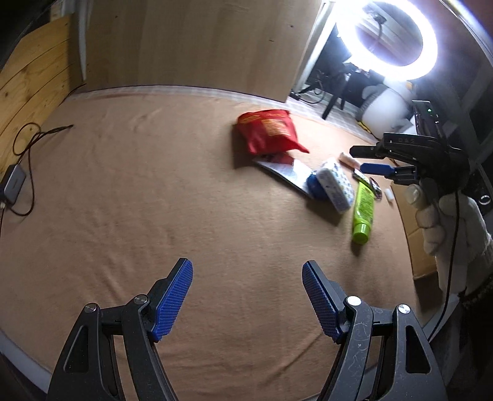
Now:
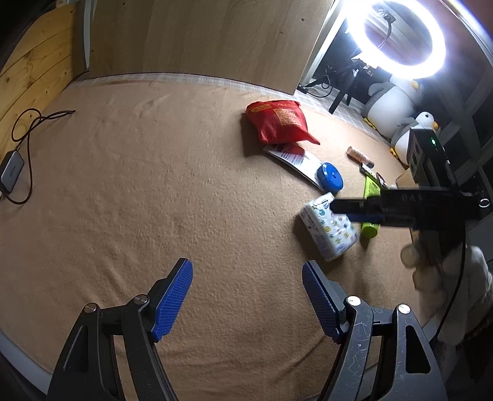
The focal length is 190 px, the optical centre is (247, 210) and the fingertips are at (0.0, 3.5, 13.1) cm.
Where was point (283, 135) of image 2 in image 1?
[271, 146]
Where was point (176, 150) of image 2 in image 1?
[168, 163]
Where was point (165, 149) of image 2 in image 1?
[158, 162]
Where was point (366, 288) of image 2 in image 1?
[357, 294]
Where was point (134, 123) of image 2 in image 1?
[129, 137]
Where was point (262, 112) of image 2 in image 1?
[251, 123]
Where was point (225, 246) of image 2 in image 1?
[214, 256]
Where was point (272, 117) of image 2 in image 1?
[260, 128]
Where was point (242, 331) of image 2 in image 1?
[231, 336]
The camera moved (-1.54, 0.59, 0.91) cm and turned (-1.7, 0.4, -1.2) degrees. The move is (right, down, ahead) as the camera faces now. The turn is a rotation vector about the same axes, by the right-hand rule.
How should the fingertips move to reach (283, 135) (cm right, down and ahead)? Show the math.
Match in image 1: (271, 146)
Lens distortion: small
Corrected for the turn = (271, 146) rotated by (1.7, -0.4, 1.2) degrees = (271, 140)
Shift in x = 271 - 283 = -12 px
Pixels from centre = 271 - 247 = 24 px
Depth = (focal length × move right - pixels from centre × move ahead) / shift = (190 × (-1.54) - 24 × 0.91) / (-12) = (-292.6 - 21.84) / (-12) = -314.44 / (-12) = 26.2 cm
Right of the camera ≈ 5.2 cm
Down from the camera ≈ -11.0 cm
From the fingertips = (right, down, depth) - fingertips = (5.2, -11.0, 26.2) - (0.0, 3.5, 13.1) = (5.2, -14.5, 13.1) cm
Between the fingers? no
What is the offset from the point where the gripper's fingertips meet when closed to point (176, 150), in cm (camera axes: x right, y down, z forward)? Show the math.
Match in image 1: (168, 163)
Lens distortion: small
Corrected for the turn = (168, 163) rotated by (1.7, -0.4, 1.2) degrees = (167, 155)
Shift in x = 167 - 176 = -9 px, too small to triangulate
Depth ≈ 23.2 cm
Right of the camera ≈ -9.6 cm
Down from the camera ≈ -8.0 cm
From the fingertips = (right, down, depth) - fingertips = (-9.6, -8.0, 23.2) - (0.0, 3.5, 13.1) = (-9.6, -11.5, 10.1) cm
Between the fingers? no
